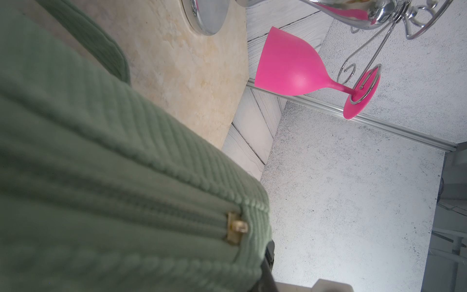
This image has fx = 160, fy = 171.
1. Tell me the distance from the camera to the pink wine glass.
Roughly 23.1 cm.
